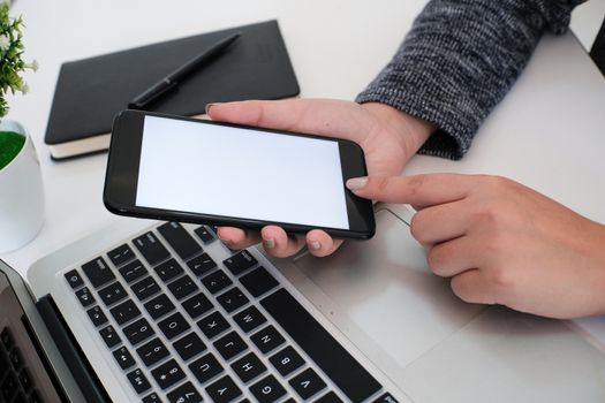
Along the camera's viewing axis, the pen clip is 65.9 cm out.
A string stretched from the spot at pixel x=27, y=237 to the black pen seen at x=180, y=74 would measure 17.4 cm.
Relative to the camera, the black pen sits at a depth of 67.5 cm.
